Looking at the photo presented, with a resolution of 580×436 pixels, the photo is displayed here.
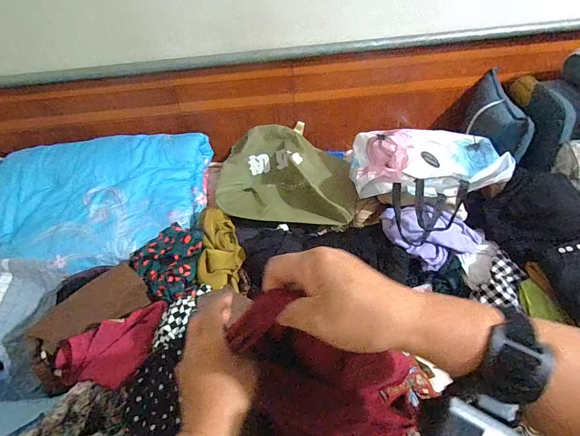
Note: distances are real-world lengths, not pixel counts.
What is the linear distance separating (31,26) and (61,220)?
70.1 cm

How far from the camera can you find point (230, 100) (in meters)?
1.224

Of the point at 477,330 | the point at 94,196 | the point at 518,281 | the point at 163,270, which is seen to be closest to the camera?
the point at 477,330

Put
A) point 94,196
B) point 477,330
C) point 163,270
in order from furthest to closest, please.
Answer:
point 94,196
point 163,270
point 477,330

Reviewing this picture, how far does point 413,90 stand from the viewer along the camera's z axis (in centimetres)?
124.5

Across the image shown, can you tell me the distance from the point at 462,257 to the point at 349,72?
0.720 metres

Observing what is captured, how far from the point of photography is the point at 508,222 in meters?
0.887

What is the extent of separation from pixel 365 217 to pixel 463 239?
0.275 meters

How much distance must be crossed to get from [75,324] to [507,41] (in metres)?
1.467

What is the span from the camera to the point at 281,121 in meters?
1.276

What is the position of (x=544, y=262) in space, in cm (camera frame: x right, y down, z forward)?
(59.1, 10.2, 79.4)

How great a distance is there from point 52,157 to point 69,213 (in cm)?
20.5

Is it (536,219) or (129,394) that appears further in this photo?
(536,219)

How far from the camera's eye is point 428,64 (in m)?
1.178

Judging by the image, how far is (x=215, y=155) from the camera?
4.344 feet

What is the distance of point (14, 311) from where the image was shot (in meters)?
0.918

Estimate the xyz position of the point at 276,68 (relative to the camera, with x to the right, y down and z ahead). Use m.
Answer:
(-0.045, -0.503, 1.168)

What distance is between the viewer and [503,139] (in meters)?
1.079

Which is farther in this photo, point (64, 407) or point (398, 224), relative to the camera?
point (398, 224)

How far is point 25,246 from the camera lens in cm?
100.3

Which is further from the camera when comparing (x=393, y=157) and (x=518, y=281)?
(x=393, y=157)

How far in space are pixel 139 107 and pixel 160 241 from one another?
0.570 metres

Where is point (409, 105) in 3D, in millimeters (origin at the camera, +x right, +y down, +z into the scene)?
(444, -417, 1276)
